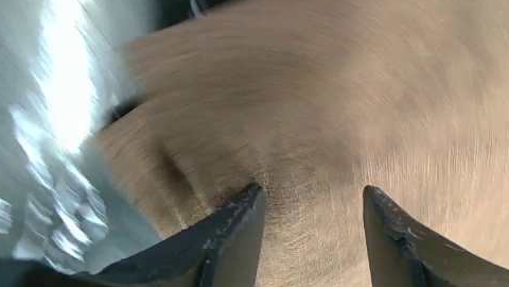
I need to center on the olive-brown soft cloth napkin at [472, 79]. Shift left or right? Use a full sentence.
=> To bring the tool in line with the olive-brown soft cloth napkin at [472, 79], nudge it right.
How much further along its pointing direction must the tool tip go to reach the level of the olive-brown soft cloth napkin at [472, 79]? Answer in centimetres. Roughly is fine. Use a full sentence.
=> The approach-axis offset between the TCP and the olive-brown soft cloth napkin at [472, 79] is 3 centimeters.
